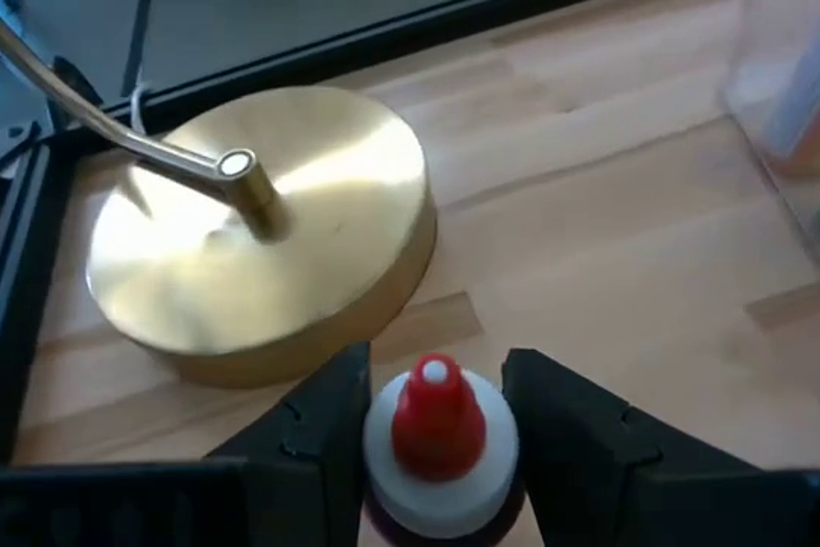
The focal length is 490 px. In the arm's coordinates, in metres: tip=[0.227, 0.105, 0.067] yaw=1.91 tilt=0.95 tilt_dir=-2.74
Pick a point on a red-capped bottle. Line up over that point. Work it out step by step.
Red-capped bottle: at (438, 433)
Where the gripper would land: (449, 458)
Gap right in the image ≈ -0.002 m
Gap up in the image ≈ -0.023 m, ignoring height (the point only appears above the landing spot because of the viewpoint)
Image right, in the arm's axes = (cos(yaw), sin(yaw)) = (cos(1.91), sin(1.91)) = (-0.333, 0.943)
Image up, in the arm's axes = (-sin(yaw), cos(yaw)) = (-0.943, -0.333)
Move = gap right × image right + gap up × image up = -0.002 × (-0.333, 0.943) + (-0.023) × (-0.943, -0.333) = (0.022, 0.006) m
New position = tip + move = (0.227, 0.105) + (0.022, 0.006) = (0.249, 0.111) m
Length of the move = √(0.022² + 0.006²) = 0.023 m
Lined up to begin with (within 0.02 m)? 0.023 ≥ 0.02, so no
